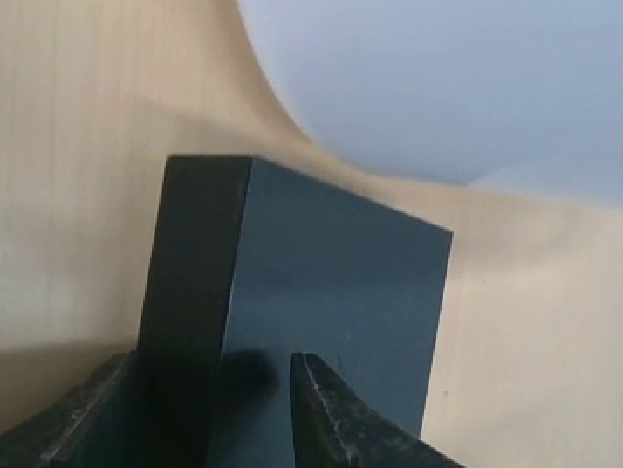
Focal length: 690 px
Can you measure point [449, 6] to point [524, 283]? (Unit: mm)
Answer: 245
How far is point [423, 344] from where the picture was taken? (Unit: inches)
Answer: 8.3
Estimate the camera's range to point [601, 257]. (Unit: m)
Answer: 0.459
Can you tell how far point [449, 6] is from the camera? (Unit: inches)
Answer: 5.0
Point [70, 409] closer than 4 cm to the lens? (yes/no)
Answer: No.
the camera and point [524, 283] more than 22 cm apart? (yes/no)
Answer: Yes.
